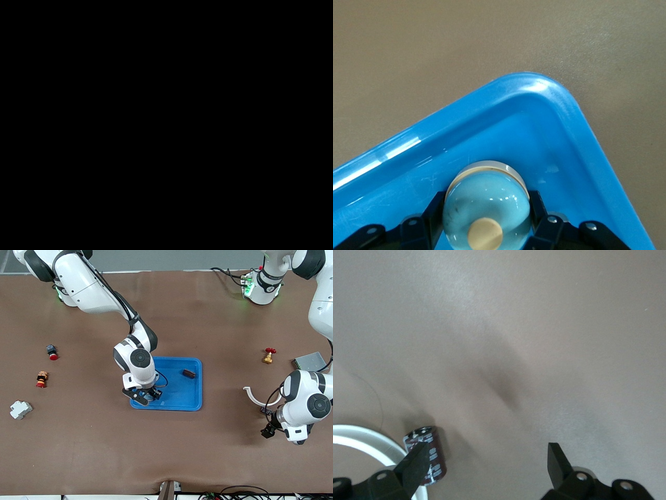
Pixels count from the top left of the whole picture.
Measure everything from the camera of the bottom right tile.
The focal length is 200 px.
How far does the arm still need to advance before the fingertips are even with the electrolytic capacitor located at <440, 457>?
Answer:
2.0 centimetres
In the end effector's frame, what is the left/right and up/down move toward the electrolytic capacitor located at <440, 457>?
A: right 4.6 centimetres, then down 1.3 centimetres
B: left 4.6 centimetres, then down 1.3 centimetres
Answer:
B
